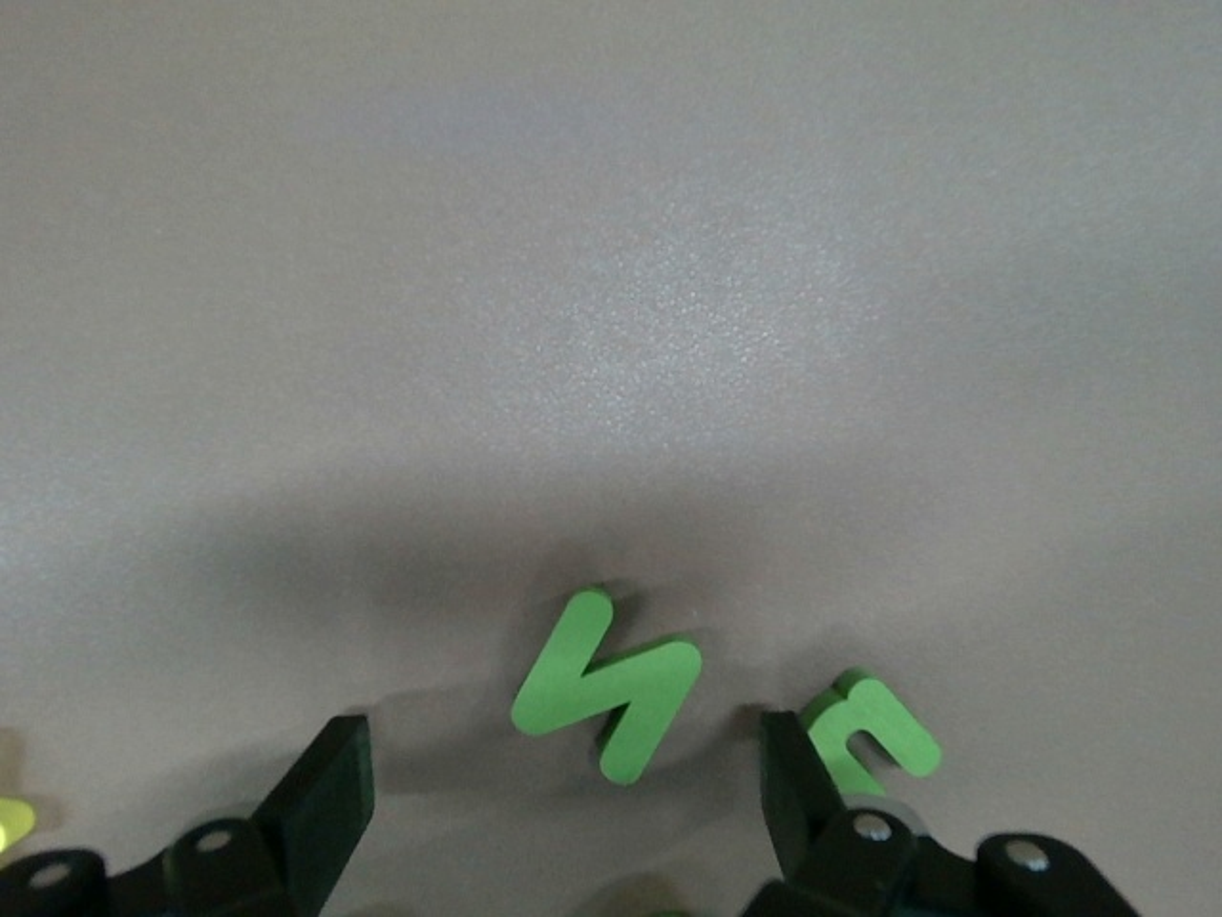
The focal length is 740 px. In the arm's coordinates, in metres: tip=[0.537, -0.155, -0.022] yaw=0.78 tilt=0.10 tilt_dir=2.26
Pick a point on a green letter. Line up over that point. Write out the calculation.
Green letter: at (608, 682)
Going straight down, the gripper lands at: (567, 730)
Offset right in the image: about 0.009 m
Offset up in the image: about 0.018 m
Image right, in the arm's axes = (cos(yaw), sin(yaw)) = (cos(0.78), sin(0.78)) = (0.711, 0.703)
Image up, in the arm's axes = (-sin(yaw), cos(yaw)) = (-0.703, 0.711)
Move = offset right * image right + offset up * image up = 0.009 * (0.711, 0.703) + 0.018 * (-0.703, 0.711) = (-0.006, 0.019) m
Goal = tip + move = (0.537, -0.155) + (-0.006, 0.019) = (0.531, -0.136) m
Length of the move = sqrt((-0.006)^2 + 0.019^2) = 0.01992 m
Lined up to begin with (within 0.02 m)? 0.01992 < 0.02, so yes
